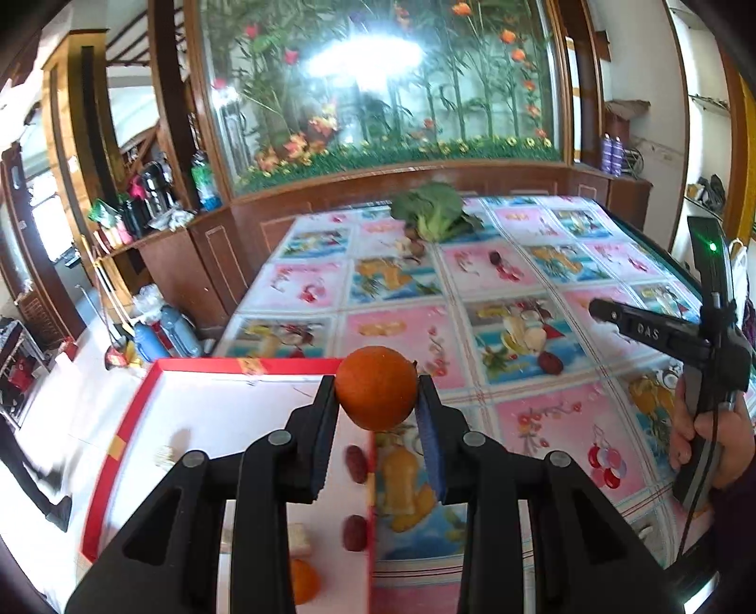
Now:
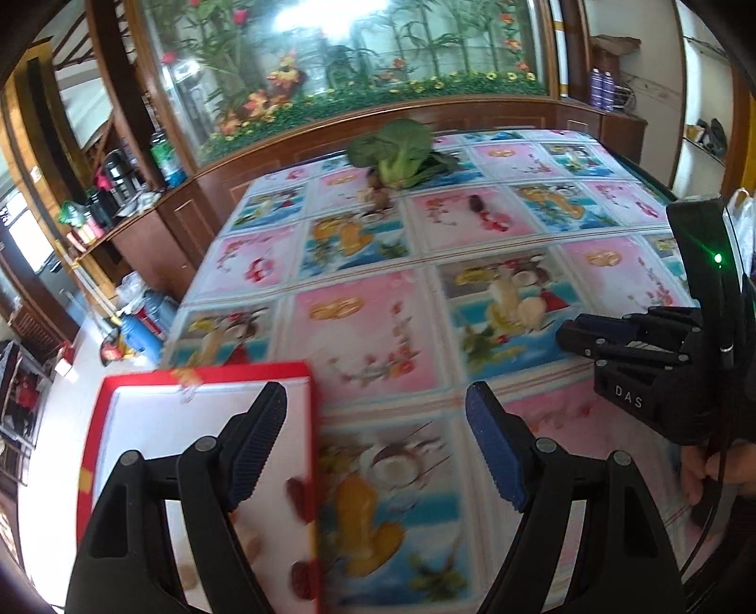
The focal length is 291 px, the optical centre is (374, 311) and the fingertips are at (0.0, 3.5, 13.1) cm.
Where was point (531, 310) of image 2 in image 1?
[535, 337]
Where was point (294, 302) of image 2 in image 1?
[345, 321]
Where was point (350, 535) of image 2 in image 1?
[396, 496]
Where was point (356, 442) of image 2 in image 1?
[401, 424]
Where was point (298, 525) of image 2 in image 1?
[351, 487]
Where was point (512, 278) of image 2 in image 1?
[521, 315]
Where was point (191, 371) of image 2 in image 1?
[257, 362]
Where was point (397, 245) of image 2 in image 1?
[431, 286]
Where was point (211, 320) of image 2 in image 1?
[267, 327]
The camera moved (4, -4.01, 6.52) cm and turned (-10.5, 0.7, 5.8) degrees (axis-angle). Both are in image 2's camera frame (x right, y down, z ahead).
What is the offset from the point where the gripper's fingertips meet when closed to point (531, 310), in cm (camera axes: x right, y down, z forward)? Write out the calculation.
In image 1: (535, 337)
Lens distortion: large, but it has little effect on this depth
With the camera's turn undone = (535, 337) rotated by (10.5, -0.7, -5.8) degrees = (530, 267)
Disparity in y = 267 - 310 = -43 px
Pixels from centre = 267 - 311 = -44 px
Depth = (focal length * move down - pixels from centre * move ahead) / disparity = (291 * (-4.01) - (-44) * 6.52) / (-43) = (-1166.91 - (-286.88)) / (-43) = -880.03 / (-43) = 20.5 cm
Right of the camera: about 12.3 cm
Down from the camera: about -0.1 cm
From the fingertips = (right, down, depth) - fingertips = (12.3, -0.1, 20.5) - (0.0, 3.5, 13.1) = (12.3, -3.6, 7.4) cm
Between the fingers? no
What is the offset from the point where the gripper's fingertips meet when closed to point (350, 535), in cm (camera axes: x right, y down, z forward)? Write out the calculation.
In image 1: (396, 496)
Lens distortion: too large to triangulate
Depth by eye: about 14.0 cm
Right of the camera: about -1.5 cm
Down from the camera: about 13.9 cm
From the fingertips = (right, down, depth) - fingertips = (-1.5, 13.9, 14.0) - (0.0, 3.5, 13.1) = (-1.5, 10.4, 0.9) cm
Between the fingers? no
